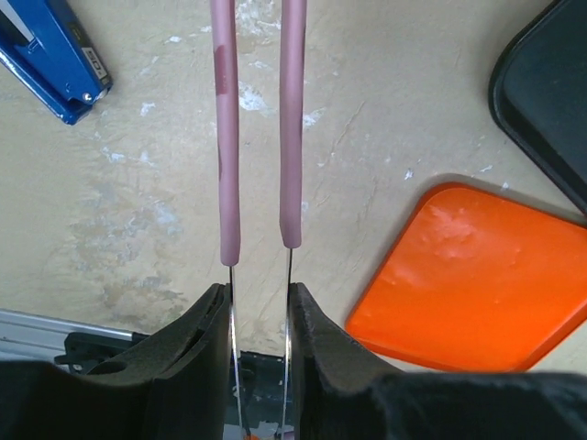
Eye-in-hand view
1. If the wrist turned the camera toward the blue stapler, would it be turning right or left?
left
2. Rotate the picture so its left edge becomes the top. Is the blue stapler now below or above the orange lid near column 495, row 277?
above
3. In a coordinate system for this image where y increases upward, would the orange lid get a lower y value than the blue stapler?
yes
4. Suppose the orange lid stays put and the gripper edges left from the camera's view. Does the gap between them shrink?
no
